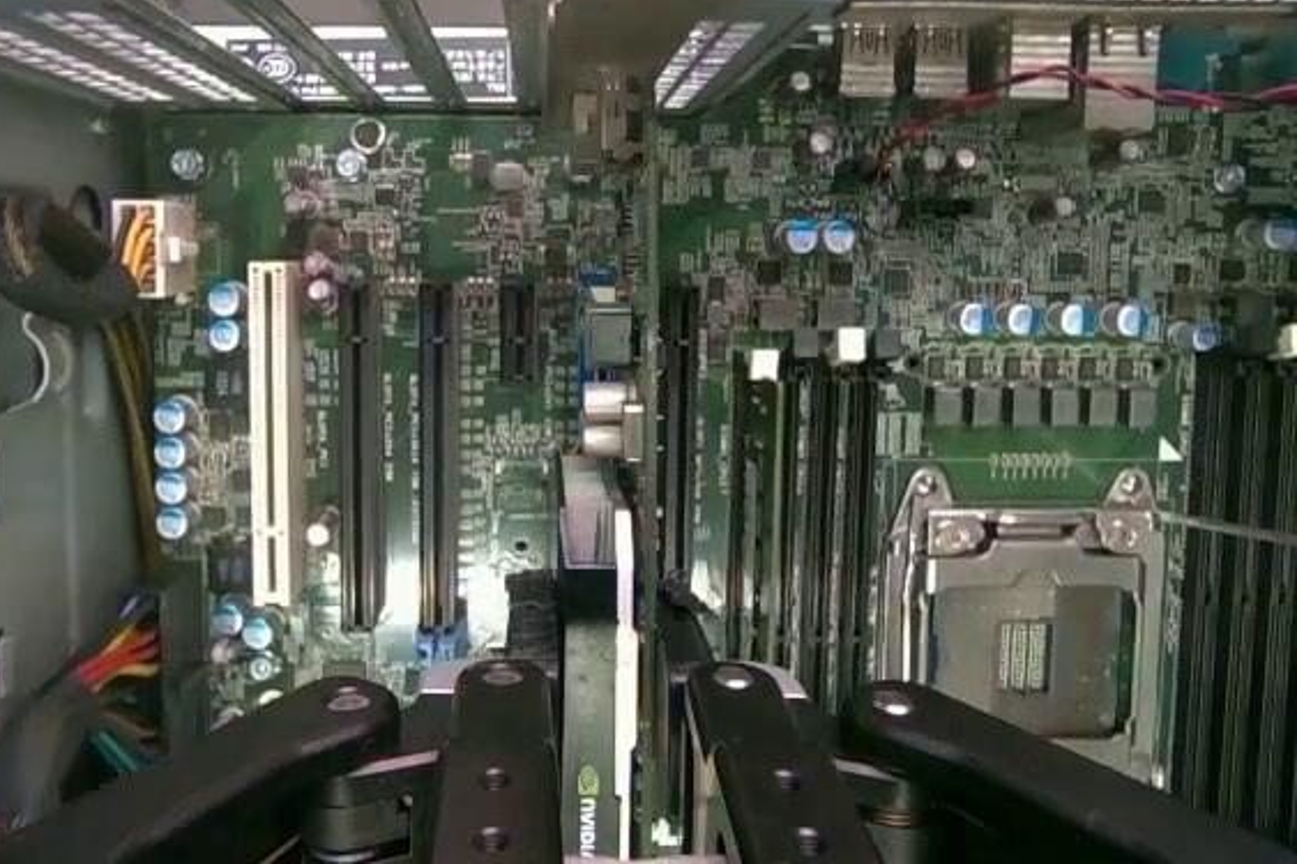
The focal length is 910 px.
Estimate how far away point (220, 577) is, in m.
0.232
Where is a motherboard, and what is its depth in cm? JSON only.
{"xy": [890, 385], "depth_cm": 23.7}
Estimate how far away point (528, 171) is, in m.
0.233
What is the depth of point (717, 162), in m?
0.233
